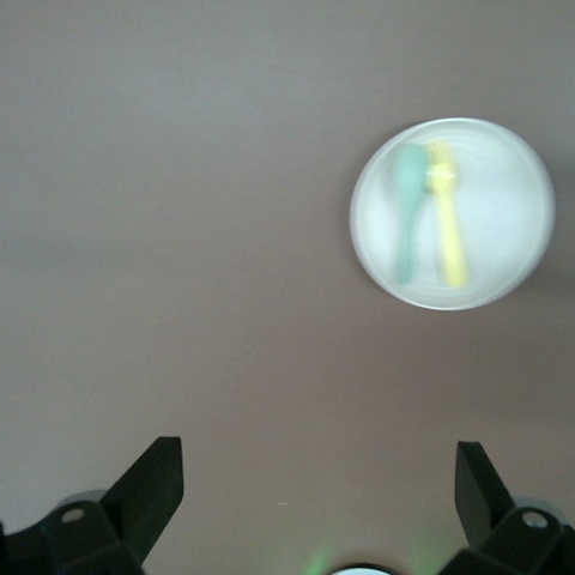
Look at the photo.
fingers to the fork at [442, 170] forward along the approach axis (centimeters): 32.8
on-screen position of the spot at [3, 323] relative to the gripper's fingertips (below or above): above
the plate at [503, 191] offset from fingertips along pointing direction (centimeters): 33.2
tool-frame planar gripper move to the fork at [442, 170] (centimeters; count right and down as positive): [10.6, -15.9]
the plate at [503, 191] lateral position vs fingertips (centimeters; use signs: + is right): 17.1
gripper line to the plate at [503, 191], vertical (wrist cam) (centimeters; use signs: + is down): -14.0
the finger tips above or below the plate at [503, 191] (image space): below
